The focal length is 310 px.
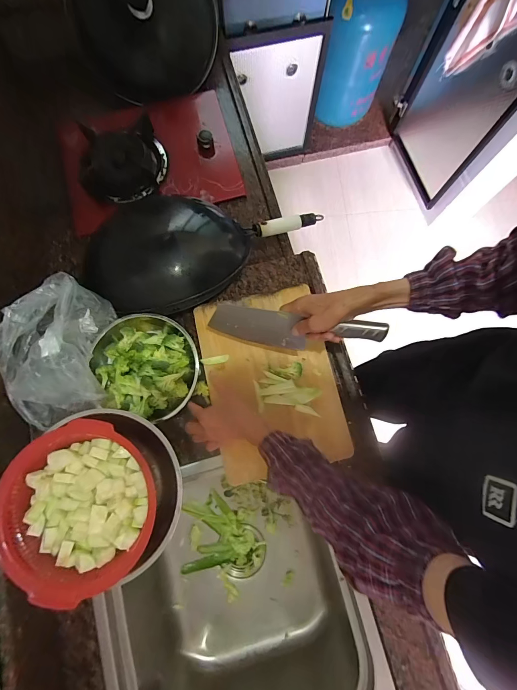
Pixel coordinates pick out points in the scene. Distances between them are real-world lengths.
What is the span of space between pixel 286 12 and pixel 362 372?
1021 mm

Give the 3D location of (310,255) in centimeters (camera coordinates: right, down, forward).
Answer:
(10.0, -17.4, 60.6)

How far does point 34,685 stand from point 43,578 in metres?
0.14

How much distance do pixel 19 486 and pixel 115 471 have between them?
12.8 cm

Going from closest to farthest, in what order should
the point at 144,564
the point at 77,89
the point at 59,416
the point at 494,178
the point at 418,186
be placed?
the point at 144,564
the point at 59,416
the point at 77,89
the point at 494,178
the point at 418,186

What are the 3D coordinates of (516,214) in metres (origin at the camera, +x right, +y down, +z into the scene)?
(1.433, -0.725, 1.736)

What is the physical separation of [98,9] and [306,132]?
81.5cm

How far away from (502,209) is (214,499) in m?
2.09

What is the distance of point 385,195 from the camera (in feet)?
4.95

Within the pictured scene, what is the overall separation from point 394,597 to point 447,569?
0.06 metres

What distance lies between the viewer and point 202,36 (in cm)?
80.3

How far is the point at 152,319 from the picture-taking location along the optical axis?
55.4cm

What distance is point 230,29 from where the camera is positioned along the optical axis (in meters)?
0.88

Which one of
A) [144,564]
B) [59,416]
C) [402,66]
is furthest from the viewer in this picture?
[402,66]

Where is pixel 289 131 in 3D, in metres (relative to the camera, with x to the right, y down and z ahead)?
(0.125, -0.866, 1.271)

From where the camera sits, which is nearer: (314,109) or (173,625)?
(173,625)

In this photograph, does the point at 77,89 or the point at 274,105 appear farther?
the point at 274,105

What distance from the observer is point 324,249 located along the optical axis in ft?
4.79

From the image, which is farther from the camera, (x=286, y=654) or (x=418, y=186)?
(x=418, y=186)

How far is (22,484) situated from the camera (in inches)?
17.81

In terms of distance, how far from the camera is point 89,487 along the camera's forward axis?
466 millimetres

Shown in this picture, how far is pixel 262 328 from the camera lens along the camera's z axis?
51.5cm

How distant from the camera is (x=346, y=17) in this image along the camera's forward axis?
3.232 ft
